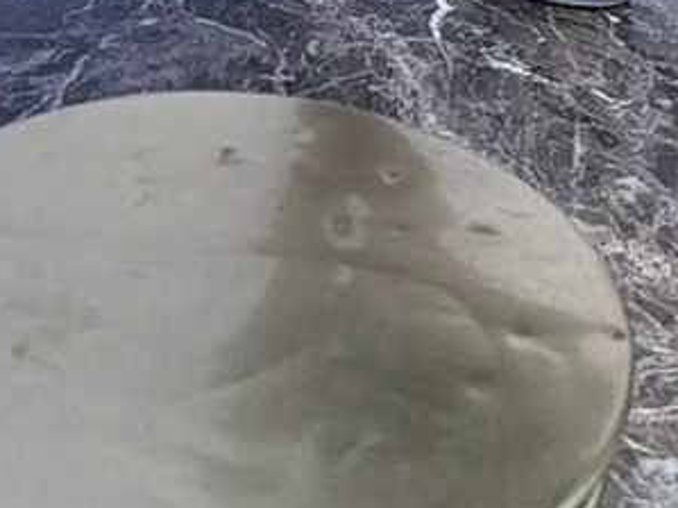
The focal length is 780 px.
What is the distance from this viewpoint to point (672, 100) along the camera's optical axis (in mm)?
279

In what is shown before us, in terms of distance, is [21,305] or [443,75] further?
[443,75]

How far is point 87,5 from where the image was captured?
326 mm

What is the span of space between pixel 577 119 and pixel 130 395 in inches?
9.05

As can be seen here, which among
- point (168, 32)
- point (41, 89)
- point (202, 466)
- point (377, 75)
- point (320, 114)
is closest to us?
point (202, 466)

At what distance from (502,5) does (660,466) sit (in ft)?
0.838

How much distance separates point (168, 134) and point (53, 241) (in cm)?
2.6

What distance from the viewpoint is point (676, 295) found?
0.189 meters

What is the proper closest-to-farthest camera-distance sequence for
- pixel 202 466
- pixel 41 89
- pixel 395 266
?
1. pixel 202 466
2. pixel 395 266
3. pixel 41 89

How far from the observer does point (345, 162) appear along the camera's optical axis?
95mm

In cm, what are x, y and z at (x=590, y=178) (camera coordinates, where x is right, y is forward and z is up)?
(7.8, 23.1, 2.2)

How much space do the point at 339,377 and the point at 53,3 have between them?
1.029 ft

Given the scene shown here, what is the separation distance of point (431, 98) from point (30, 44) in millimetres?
161

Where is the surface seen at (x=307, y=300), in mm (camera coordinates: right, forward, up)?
(-3, 74, -4)

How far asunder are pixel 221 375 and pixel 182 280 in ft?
0.044

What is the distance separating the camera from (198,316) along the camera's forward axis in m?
0.070

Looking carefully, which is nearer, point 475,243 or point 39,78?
point 475,243

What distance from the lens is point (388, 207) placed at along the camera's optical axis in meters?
0.088

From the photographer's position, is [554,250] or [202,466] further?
[554,250]

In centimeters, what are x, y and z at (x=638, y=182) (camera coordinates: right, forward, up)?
(9.3, 23.0, 2.0)

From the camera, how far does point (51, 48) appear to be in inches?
11.17

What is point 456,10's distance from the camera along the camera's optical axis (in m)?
0.339

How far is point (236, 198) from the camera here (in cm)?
8.7
